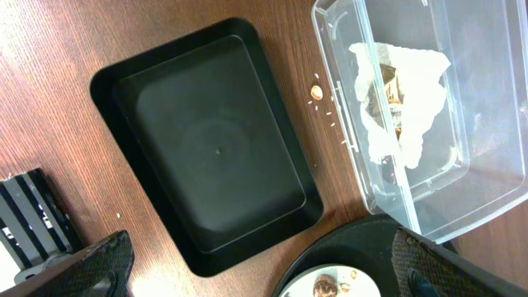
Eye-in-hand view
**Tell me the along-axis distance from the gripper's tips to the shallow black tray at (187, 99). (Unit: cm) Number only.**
25.2

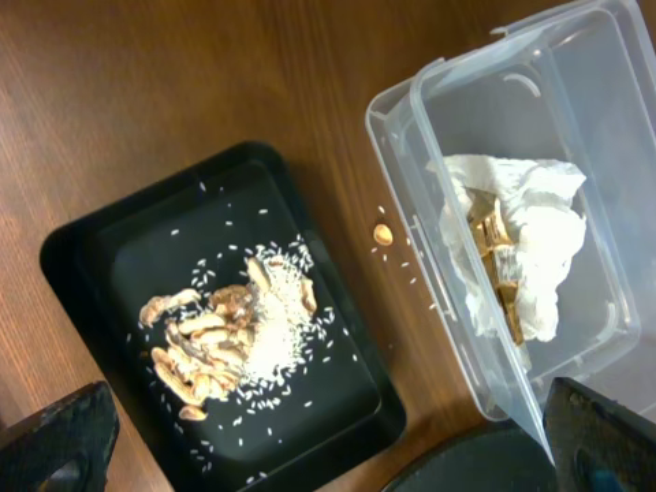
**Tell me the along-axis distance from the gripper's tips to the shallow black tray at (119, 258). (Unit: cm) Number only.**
24.1

